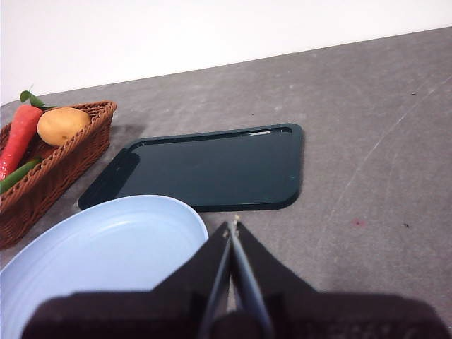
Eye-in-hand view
Q1. Does the end effector need a leftward or rightward shift to align with the dark tray @ (212,170)?
Options: right | left
A1. left

Q2. Measured only along the gripper's pointing direction, how far away from the fingertips is the dark tray @ (212,170)?
Options: 4.7 inches | 1.1 inches | 9.8 inches | 2.3 inches
A2. 9.8 inches

